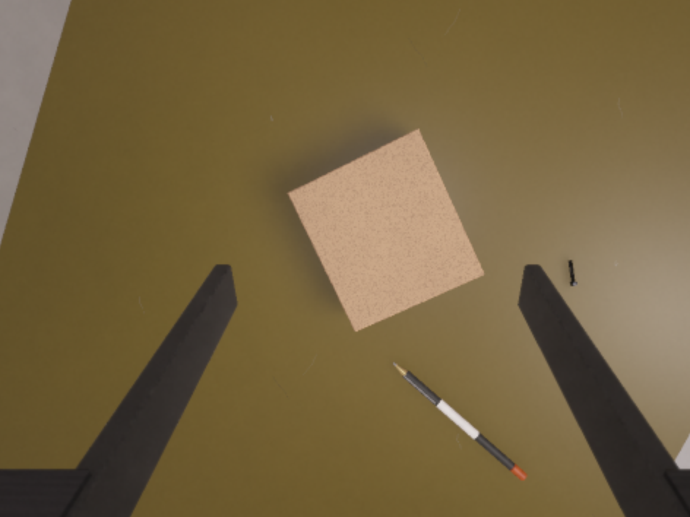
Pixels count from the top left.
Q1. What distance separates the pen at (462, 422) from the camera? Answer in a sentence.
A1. The pen at (462, 422) appears at a camera distance of 0.344 metres.

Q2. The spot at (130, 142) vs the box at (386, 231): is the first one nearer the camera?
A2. no

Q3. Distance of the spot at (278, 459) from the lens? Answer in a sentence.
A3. Judging by eye, the spot at (278, 459) is 0.378 metres from the camera.

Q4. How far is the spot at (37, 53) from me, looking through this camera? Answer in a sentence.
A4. The distance between the camera and the spot at (37, 53) comes out to 1.225 metres.

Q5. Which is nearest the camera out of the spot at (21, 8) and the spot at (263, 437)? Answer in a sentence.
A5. In this photo, of the spot at (21, 8) and the spot at (263, 437), the one closer to the camera is the spot at (263, 437).

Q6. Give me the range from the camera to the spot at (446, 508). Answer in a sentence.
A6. Seen from the camera, the spot at (446, 508) lies at a depth of 0.362 metres.

